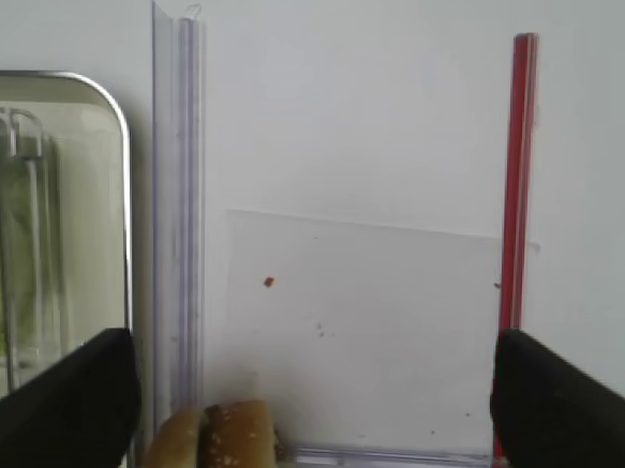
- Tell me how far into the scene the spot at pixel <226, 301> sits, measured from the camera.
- The depth is 27.1 centimeters.
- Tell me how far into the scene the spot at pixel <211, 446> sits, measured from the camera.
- The depth is 21.5 centimeters.
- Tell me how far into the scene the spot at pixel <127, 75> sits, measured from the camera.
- The depth is 26.1 centimeters.
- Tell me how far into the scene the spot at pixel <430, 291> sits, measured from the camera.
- The depth is 26.5 centimeters.
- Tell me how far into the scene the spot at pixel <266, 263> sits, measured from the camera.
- The depth is 26.8 centimeters.
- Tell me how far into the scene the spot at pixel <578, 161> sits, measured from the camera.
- The depth is 25.5 centimeters.
